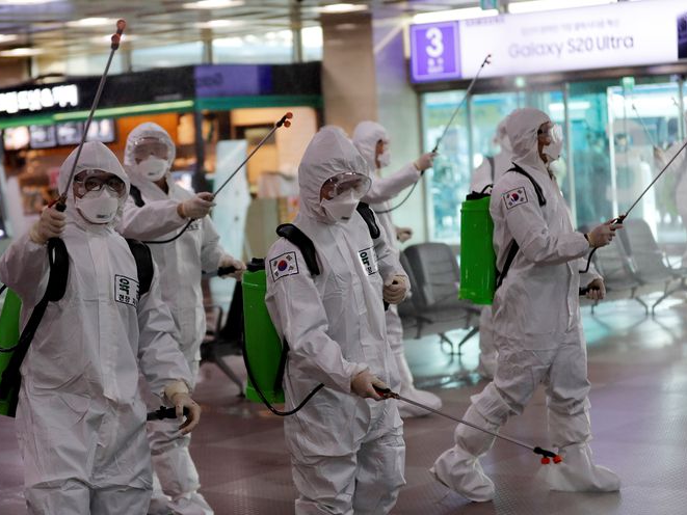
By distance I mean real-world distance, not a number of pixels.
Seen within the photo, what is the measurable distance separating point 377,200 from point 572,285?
8.25 feet

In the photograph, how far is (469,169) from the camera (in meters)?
17.1

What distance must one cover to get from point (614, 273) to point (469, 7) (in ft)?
15.8

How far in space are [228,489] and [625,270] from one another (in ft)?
23.7

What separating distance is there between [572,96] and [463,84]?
79.8 inches

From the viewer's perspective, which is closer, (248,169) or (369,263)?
(369,263)

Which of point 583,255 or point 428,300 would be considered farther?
point 428,300

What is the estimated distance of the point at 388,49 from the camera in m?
17.3

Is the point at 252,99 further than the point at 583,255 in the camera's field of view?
Yes

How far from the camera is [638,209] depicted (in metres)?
14.0

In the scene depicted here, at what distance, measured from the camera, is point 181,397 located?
4.09 m

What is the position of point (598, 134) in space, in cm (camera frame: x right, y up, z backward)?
(299, 145, -1463)

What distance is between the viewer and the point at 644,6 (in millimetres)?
12829

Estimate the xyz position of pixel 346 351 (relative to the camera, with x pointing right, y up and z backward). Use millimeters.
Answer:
(11, -340, -4500)

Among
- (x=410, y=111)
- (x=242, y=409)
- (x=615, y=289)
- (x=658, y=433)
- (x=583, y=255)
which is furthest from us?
(x=410, y=111)

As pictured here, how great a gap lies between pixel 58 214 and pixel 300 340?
98cm

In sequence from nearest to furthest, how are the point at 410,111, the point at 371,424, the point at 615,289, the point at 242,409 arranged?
the point at 371,424, the point at 242,409, the point at 615,289, the point at 410,111

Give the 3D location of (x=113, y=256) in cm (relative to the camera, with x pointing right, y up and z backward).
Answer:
(-77, 0, -418)

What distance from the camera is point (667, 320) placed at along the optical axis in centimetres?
1277

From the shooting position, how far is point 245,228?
17687mm

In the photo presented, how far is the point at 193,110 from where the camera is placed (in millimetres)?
17718

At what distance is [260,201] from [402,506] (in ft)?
38.7

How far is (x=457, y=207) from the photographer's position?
690 inches
